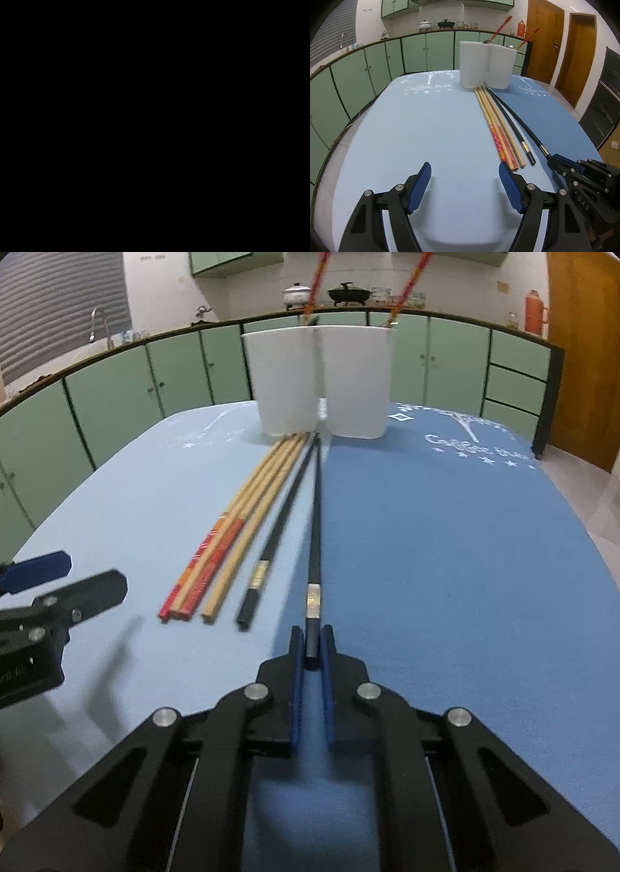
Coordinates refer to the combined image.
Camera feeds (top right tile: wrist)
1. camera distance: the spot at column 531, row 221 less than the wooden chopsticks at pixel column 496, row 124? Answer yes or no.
yes
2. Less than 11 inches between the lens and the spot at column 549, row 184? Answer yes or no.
yes
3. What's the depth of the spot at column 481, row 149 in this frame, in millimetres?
166 millimetres
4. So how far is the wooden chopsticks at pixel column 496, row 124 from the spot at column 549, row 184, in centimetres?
13.3 centimetres
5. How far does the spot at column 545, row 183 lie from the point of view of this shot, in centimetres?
12.6 centimetres
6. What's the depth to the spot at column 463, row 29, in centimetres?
125.7 centimetres
